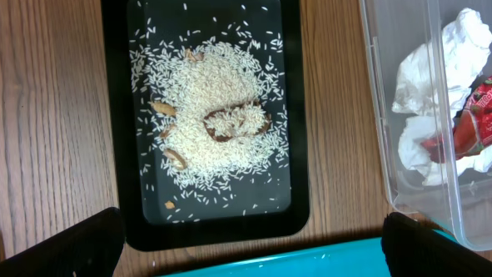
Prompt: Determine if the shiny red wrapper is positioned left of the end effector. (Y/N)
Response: N

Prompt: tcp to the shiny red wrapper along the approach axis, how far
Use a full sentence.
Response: Moving straight along its axis, the tool tip reaches the level of the shiny red wrapper after 8.0 in.

